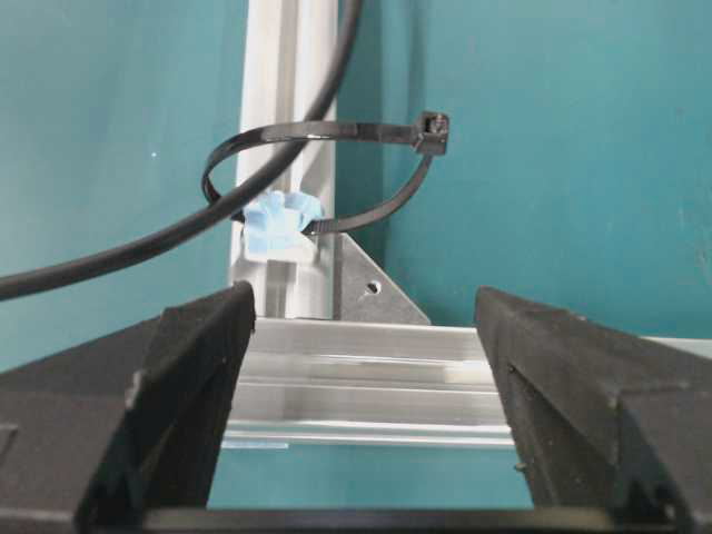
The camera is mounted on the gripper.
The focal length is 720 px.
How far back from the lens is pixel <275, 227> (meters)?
Depth: 0.203 meters.
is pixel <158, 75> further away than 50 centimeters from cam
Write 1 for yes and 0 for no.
0
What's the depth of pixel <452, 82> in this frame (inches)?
About 10.7 inches.
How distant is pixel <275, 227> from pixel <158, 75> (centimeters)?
roughly 9.1 centimeters
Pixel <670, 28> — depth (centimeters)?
Around 29.7 centimeters.
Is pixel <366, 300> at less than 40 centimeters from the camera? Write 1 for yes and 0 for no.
1
